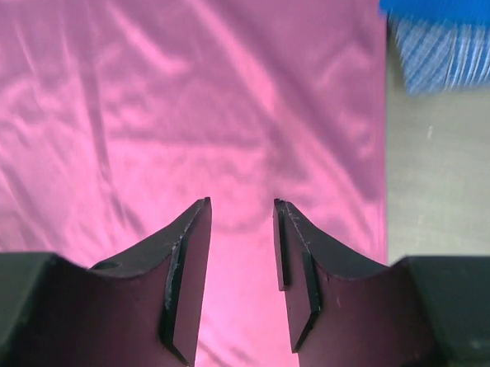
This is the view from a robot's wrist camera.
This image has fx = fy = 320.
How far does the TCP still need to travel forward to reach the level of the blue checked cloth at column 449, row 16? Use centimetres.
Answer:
10.5 centimeters
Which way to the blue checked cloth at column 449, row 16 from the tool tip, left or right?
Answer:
Right
